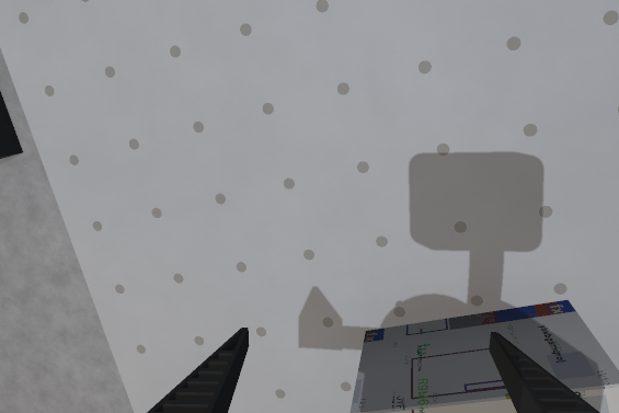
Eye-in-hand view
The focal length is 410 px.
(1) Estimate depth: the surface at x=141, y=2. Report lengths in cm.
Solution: Approximately 23.6 cm.
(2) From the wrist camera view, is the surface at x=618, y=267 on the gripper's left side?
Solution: No.
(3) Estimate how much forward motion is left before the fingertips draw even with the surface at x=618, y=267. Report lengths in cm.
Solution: Approximately 6.5 cm.
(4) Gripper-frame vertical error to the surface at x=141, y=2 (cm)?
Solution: Up: 13.9 cm.
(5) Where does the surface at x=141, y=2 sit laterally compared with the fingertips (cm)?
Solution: Left: 12.7 cm.
